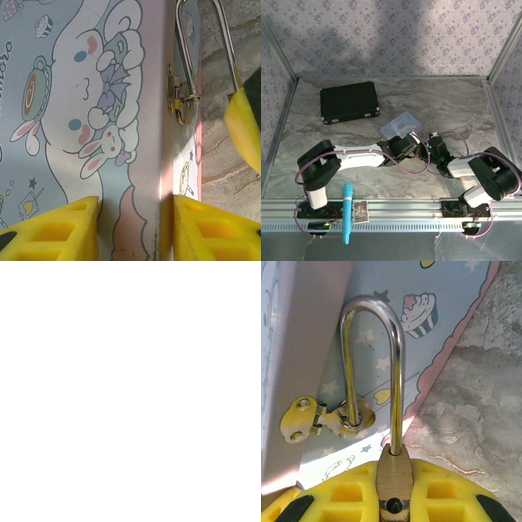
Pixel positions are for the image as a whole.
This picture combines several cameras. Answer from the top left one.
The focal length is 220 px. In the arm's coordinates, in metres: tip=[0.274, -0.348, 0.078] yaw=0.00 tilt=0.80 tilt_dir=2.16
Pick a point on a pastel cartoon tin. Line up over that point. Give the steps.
Pastel cartoon tin: pixel (79, 104)
Going straight down, the gripper lands at: (135, 209)
Offset right in the picture ≈ -0.026 m
Offset up in the picture ≈ 0.047 m
Picture right, in the arm's axes = (cos(yaw), sin(yaw)) = (cos(0.00), sin(0.00)) = (1.000, 0.000)
Picture up, in the arm's axes = (-sin(yaw), cos(yaw)) = (0.000, 1.000)
Move = offset right * picture right + offset up * picture up = -0.026 * (1.000, 0.000) + 0.047 * (0.000, 1.000) = (-0.026, 0.047) m
New position = tip + move = (0.274, -0.348) + (-0.026, 0.047) = (0.248, -0.301) m
Length of the move = sqrt((-0.026)^2 + 0.047^2) = 0.054 m
Already lined up (within 0.02 m)? 0.054 >= 0.02, so no
